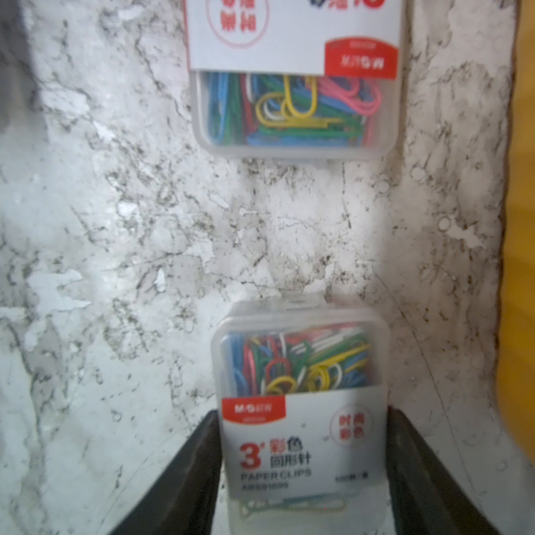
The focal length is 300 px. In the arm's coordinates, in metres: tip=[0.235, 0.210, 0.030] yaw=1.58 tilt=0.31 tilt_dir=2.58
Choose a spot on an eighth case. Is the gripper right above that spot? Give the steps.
Eighth case: at (303, 407)
Spot straight below the gripper: (307, 430)
Offset right in the picture: about -0.002 m
Offset up in the picture: about 0.013 m
Picture right, in the arm's axes = (cos(yaw), sin(yaw)) = (cos(1.58), sin(1.58)) = (-0.009, 1.000)
Picture up, in the arm's axes = (-sin(yaw), cos(yaw)) = (-1.000, -0.009)
Move = offset right * picture right + offset up * picture up = -0.002 * (-0.009, 1.000) + 0.013 * (-1.000, -0.009) = (-0.013, -0.002) m
Target = tip + move = (0.235, 0.210) + (-0.013, -0.002) = (0.222, 0.208) m
Distance to move = sqrt((-0.013)^2 + (-0.002)^2) = 0.013 m
Lined up (within 0.02 m)? 0.013 < 0.02, so yes
